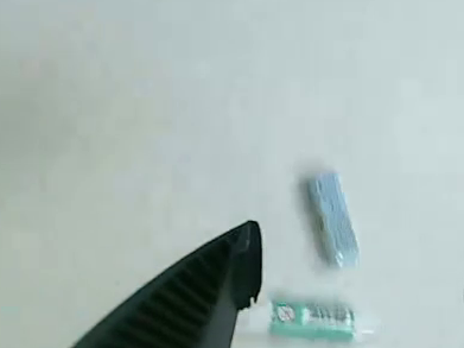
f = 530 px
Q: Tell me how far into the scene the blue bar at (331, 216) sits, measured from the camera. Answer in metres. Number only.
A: 0.342
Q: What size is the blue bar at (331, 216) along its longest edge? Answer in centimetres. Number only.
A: 6.0
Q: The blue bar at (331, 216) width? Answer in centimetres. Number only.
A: 2.0
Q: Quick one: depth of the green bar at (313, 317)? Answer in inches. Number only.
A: 12.9
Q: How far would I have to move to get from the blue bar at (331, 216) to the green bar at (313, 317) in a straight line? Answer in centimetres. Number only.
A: 6.3
